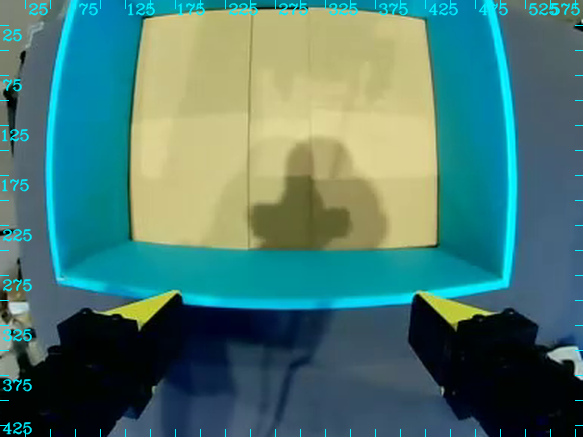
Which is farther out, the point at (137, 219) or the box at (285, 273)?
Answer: point at (137, 219)
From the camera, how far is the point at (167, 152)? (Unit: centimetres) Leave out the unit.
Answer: 33.5
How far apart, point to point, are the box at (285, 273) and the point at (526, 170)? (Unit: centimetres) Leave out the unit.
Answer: 33.8
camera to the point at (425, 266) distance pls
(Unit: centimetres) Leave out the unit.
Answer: 26.7
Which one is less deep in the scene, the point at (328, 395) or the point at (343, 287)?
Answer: point at (343, 287)
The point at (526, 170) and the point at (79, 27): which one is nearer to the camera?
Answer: point at (79, 27)
